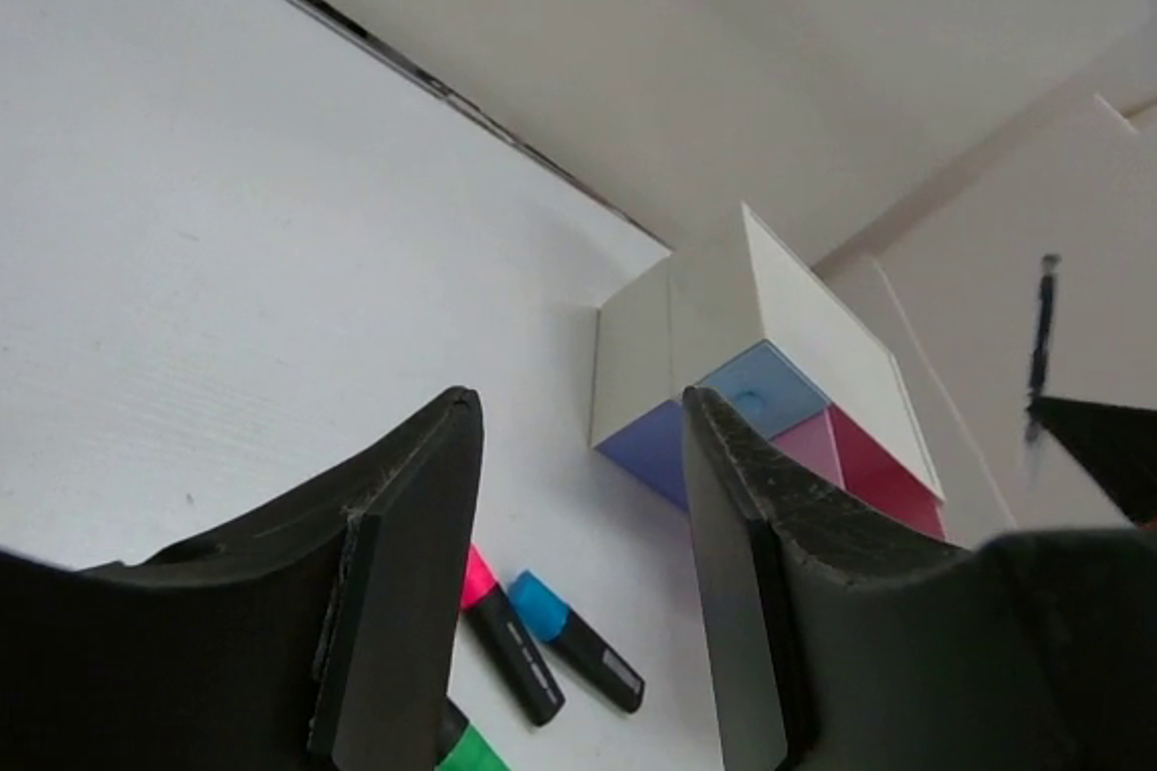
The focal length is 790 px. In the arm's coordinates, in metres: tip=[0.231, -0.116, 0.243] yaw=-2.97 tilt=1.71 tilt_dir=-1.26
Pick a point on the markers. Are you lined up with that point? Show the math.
Markers: at (507, 634)
Going straight down, the gripper lands at: (80, 761)
Offset right in the image ≈ 0.165 m
Offset up in the image ≈ 0.103 m
Image right, in the arm's axes = (cos(yaw), sin(yaw)) = (cos(-2.97), sin(-2.97)) = (-0.985, -0.171)
Image up, in the arm's axes = (-sin(yaw), cos(yaw)) = (0.171, -0.985)
Move = offset right × image right + offset up × image up = 0.165 × (-0.985, -0.171) + 0.103 × (0.171, -0.985) = (-0.145, -0.130) m
Target = tip + move = (0.231, -0.116) + (-0.145, -0.130) = (0.086, -0.246) m
Distance to move = √((-0.145)² + (-0.130)²) = 0.195 m
Lined up (within 0.02 m)? 0.195 ≥ 0.02, so no
